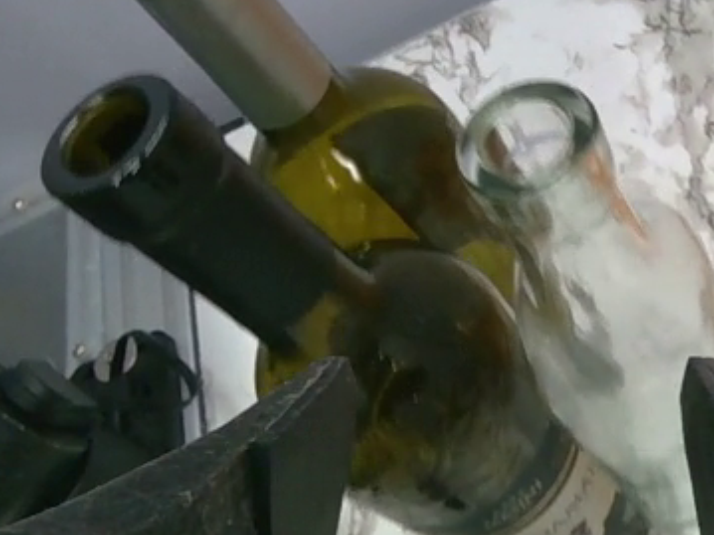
Input: What distance separates the spot at pixel (233,237) from the spot at pixel (128,482)? Measure in centimetres.
Output: 8.3cm
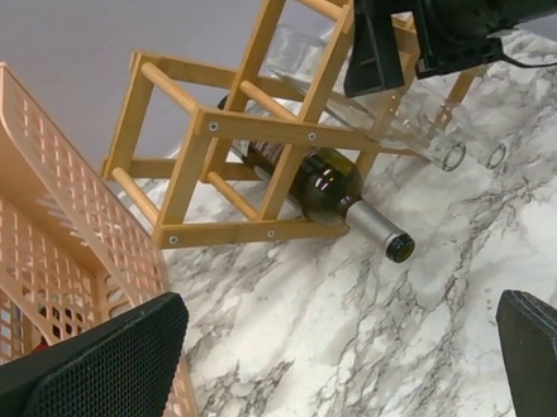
Input: What distance separates the spot at pixel (81,271) from the spot at pixel (505,116)? Measure in centimetres.
Output: 53.5cm
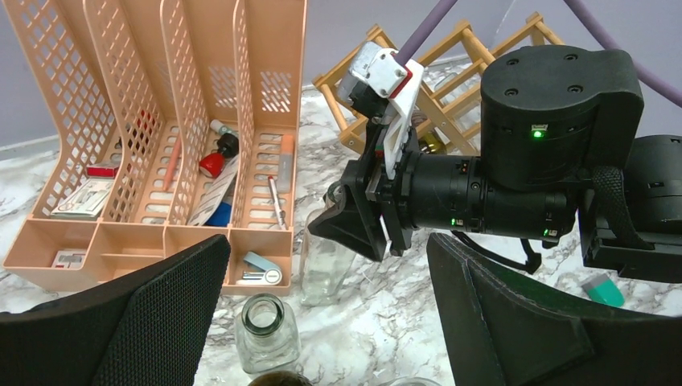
Input: What distance separates the spot at pixel (593,159) from the spot at pixel (642,42)? Measure in centimetres.
Output: 67.6cm
